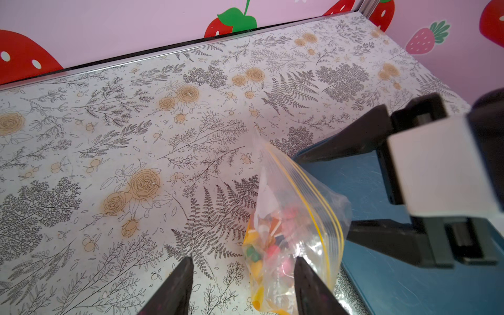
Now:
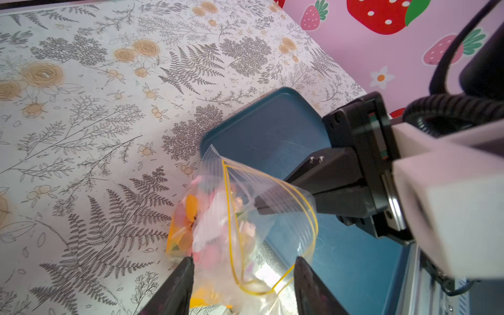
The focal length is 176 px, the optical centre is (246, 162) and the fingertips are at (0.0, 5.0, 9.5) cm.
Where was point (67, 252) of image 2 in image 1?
[187, 226]
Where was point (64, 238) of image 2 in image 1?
[186, 214]
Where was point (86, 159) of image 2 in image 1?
[206, 158]
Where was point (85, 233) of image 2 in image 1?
[199, 215]
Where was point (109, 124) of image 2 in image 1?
[223, 134]
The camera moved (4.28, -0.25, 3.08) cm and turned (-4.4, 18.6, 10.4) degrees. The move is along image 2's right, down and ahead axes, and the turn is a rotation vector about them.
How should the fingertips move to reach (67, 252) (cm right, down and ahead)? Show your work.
Match in image 1: (187, 226)
Lens distortion: small
Without the rotation = (187, 226) rotated by (4.4, -18.6, -10.4) degrees = (131, 237)
Parallax in x = 131 - 67 = 64 px
Pixels from centre = 131 - 246 = -115 px
Depth = (focal length * move right - pixels from centre * move ahead) / parallax = (176 * 4.28 - (-115) * 3.08) / 64 = (753.28 - (-354.2)) / 64 = 1107.48 / 64 = 17.3 cm
Right of the camera ≈ -17.6 cm
Down from the camera ≈ 8.3 cm
Offset = (right, down, depth) - fingertips = (-17.6, 8.3, 17.3) - (0.0, 5.0, 9.5) = (-17.6, 3.3, 7.8) cm
Would the fingertips close on that exact spot? no
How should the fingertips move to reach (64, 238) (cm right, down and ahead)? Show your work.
Match in image 1: (186, 214)
Lens distortion: small
Without the rotation = (186, 214) rotated by (4.4, -18.6, -10.4) degrees = (126, 224)
Parallax in x = 126 - 64 = 62 px
Pixels from centre = 126 - 246 = -120 px
Depth = (focal length * move right - pixels from centre * move ahead) / parallax = (176 * 4.28 - (-120) * 3.08) / 62 = (753.28 - (-369.6)) / 62 = 1122.88 / 62 = 18.1 cm
Right of the camera ≈ -18.7 cm
Down from the camera ≈ 7.3 cm
Offset = (right, down, depth) - fingertips = (-18.7, 7.3, 18.1) - (0.0, 5.0, 9.5) = (-18.7, 2.3, 8.6) cm
Would the fingertips close on that exact spot? no
